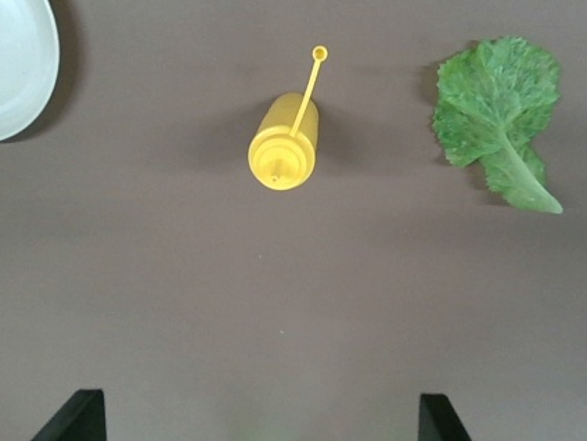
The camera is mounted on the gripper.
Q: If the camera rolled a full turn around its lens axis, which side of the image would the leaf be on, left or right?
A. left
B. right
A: B
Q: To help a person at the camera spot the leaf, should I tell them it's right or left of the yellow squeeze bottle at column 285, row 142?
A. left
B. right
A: B
